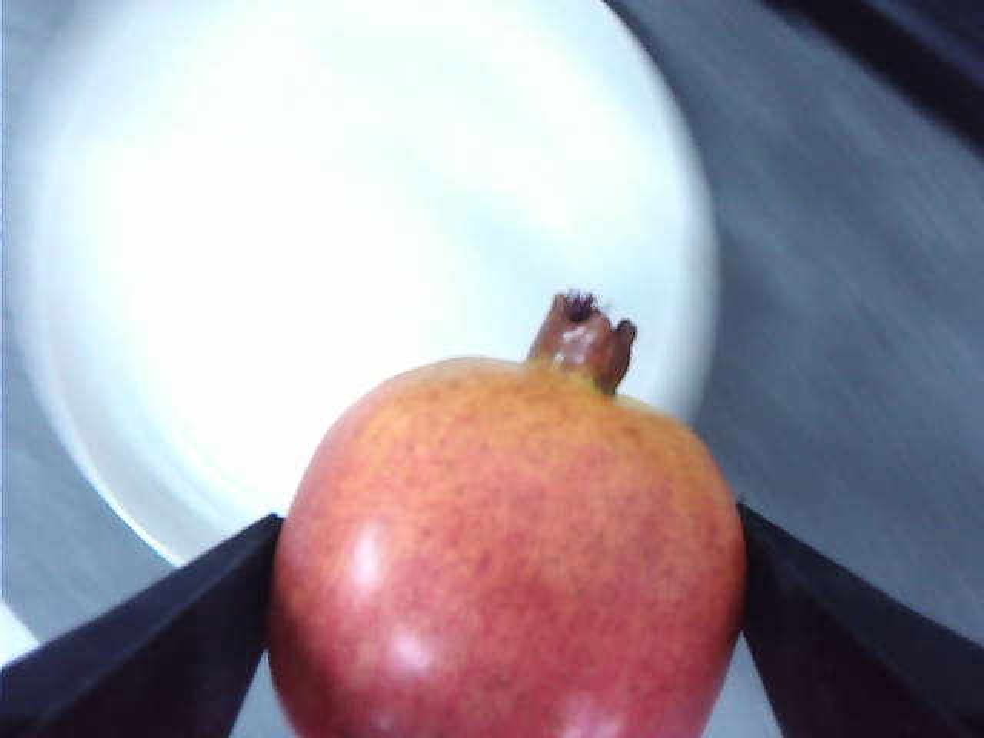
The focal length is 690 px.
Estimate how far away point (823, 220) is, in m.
0.198
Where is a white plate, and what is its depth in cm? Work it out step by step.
Position in the image: (282, 203)
Edge pixels: (18, 315), (681, 123)
Size in the image = √((681 - 18)² + (315 - 123)²) = 690 px
True size ≈ 22.7 cm
Distance from the camera = focal length × true size / size in the image = 690 × 22.7 / 690 = 22.7 cm
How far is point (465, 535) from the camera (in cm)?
8.9
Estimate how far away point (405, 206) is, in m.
0.217
